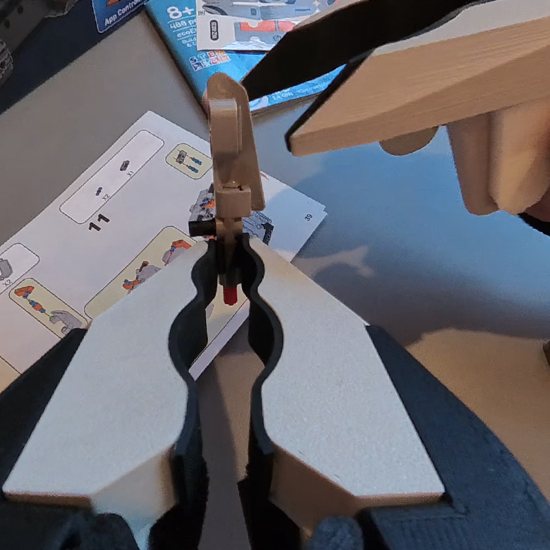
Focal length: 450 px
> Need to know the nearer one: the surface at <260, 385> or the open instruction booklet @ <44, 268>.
The surface at <260, 385>
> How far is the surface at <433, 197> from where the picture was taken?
26.1 cm
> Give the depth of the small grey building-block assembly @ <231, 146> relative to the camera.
12.0 cm
